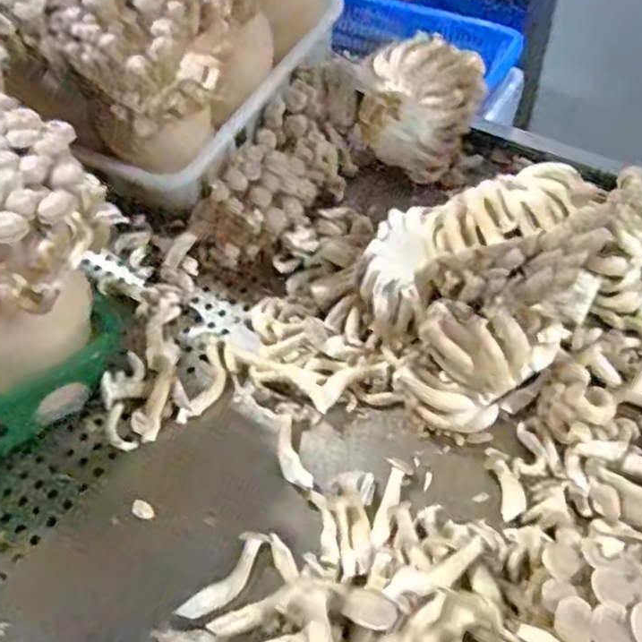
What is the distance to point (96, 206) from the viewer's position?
60.5cm

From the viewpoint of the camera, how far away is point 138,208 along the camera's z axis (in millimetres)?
896

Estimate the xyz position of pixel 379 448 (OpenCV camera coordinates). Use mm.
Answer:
(58, 125, 693)

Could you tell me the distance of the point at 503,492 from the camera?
639 mm

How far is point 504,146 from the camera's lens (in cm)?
99.5

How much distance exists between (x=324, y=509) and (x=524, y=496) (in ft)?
0.599

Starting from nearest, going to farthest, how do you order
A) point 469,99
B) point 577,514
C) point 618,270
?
point 577,514, point 618,270, point 469,99

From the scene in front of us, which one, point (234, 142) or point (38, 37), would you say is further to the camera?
point (234, 142)

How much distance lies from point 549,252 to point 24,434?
0.537m

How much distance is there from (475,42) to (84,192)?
3.654 feet

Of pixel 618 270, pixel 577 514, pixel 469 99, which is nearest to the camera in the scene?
pixel 577 514

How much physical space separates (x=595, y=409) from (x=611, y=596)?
8.19 inches

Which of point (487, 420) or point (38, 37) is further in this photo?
point (38, 37)

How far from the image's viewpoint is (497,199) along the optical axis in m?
0.662

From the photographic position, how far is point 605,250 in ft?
2.394

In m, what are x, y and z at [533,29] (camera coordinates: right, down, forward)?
(0.503, -0.692, 1.631)

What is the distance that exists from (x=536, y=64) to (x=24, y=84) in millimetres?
1257

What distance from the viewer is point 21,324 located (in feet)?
2.259

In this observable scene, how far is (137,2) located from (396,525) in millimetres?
573

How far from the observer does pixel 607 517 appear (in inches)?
23.89

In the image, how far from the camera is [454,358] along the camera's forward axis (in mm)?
633

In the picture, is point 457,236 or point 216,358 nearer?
point 457,236

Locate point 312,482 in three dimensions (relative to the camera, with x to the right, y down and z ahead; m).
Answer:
(-0.007, 0.150, 0.658)
